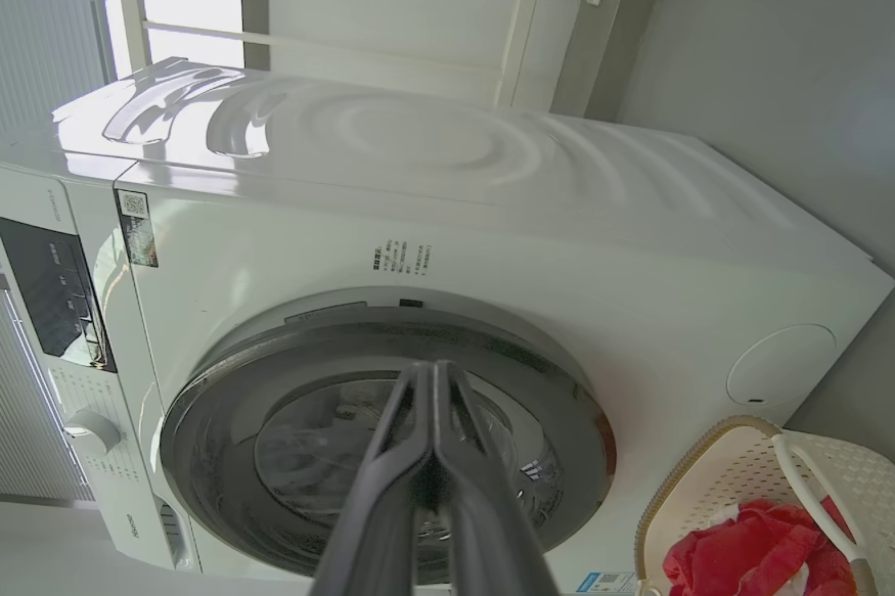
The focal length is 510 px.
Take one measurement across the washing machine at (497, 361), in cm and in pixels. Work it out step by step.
Actual size ≈ 76.3 cm
Edge pixels: (12, 290), (797, 405)
Apparent size = √((797 - 12)² + (405 - 290)²) = 793 px
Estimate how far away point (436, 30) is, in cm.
113.3
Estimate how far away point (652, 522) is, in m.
0.557
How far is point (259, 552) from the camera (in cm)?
60.6
